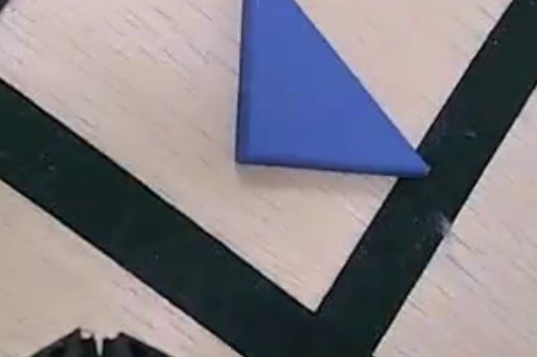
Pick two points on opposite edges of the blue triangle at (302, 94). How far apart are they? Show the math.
Real size ≈ 3.3 cm
Opposite edges: (235, 149), (343, 62)
Size in the image = √((343 - 235)² + (149 - 62)²) = 139 px
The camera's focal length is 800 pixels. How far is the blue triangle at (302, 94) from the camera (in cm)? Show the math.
Distance = focal length · real size / size in the image = 800 · 3.3 / 139 = 19.0 cm
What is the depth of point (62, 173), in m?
0.182
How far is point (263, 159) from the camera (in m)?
0.185
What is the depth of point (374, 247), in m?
0.198
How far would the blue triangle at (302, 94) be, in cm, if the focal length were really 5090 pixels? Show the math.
Distance = focal length · real size / size in the image = 5090 · 3.3 / 139 = 120.8 cm
